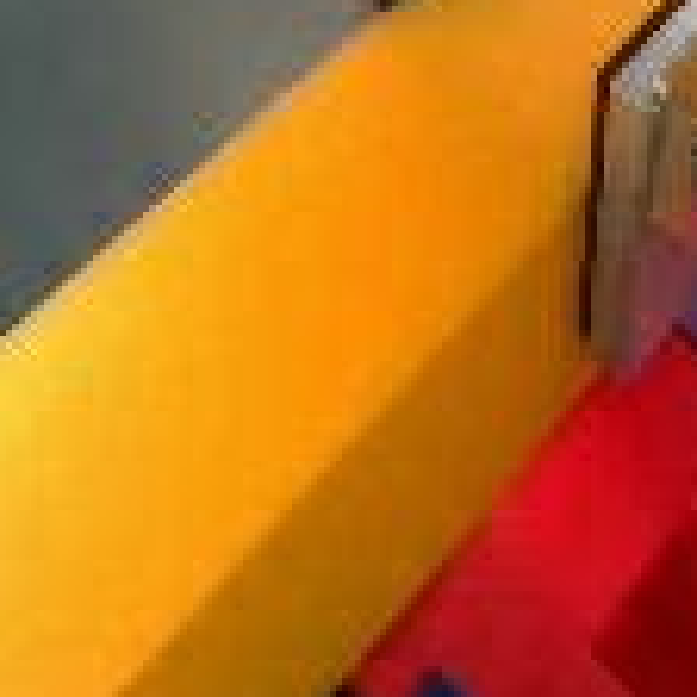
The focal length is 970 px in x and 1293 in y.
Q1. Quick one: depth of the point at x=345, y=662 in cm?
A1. 12.4

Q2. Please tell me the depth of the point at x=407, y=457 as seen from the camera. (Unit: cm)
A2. 11.2

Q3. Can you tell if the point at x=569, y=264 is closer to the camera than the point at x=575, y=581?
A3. Yes.

